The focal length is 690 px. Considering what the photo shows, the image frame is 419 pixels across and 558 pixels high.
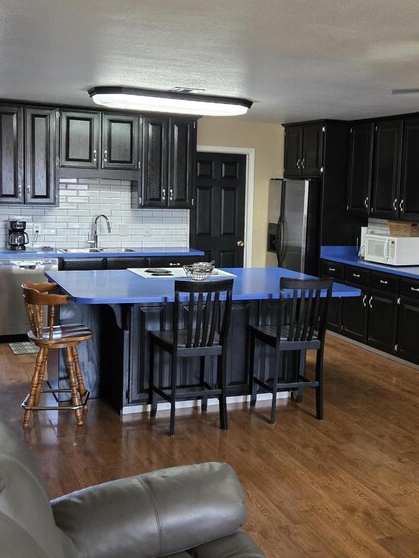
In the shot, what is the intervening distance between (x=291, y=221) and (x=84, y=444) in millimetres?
4278

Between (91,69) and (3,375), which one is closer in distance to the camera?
(91,69)

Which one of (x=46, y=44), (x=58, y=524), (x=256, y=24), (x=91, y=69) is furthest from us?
(x=91, y=69)

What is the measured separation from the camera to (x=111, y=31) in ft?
11.8

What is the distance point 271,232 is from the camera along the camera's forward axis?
8.29 m

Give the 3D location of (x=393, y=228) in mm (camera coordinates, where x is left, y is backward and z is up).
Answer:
(-1888, -6997, 517)

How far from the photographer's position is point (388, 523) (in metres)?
3.38

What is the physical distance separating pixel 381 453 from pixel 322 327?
3.17 feet

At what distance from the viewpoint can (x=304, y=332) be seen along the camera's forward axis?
478 centimetres

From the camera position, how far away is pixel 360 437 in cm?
454

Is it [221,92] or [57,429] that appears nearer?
[57,429]

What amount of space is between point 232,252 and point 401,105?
10.2ft

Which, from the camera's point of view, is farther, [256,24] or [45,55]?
[45,55]

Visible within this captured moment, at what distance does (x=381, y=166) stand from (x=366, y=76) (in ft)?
8.30

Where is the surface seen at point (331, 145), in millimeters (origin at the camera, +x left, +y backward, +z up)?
(-1341, -7505, 1468)

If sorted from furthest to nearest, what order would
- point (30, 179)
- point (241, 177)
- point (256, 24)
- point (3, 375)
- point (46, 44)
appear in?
point (241, 177), point (30, 179), point (3, 375), point (46, 44), point (256, 24)

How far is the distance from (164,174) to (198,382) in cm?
310

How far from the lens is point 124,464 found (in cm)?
407

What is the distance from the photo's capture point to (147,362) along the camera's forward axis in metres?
4.97

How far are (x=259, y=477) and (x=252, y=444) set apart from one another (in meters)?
0.51

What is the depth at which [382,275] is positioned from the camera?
6557 millimetres

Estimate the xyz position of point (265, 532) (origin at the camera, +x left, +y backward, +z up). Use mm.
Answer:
(-264, -3284, -1186)

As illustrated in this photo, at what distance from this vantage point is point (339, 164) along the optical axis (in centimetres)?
760
